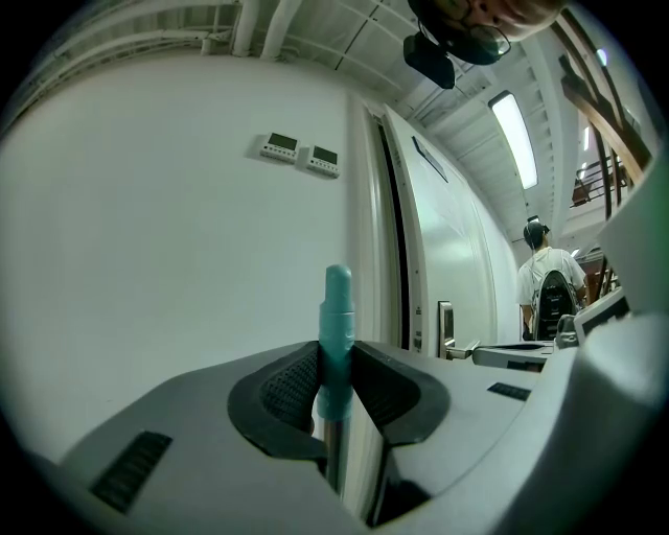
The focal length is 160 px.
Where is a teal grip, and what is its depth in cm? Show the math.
Pixel: (338, 310)
Edges: (320, 342), (353, 343)
Size in pixels = √((353 - 320)² + (343 - 342)²) = 33 px
Actual size ≈ 2.1 cm
Depth = focal length × actual size / size in pixels = 160 × 2.1 / 33 = 10.2 cm
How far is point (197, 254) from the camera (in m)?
0.216
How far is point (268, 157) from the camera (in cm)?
30.8
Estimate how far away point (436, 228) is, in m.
0.429
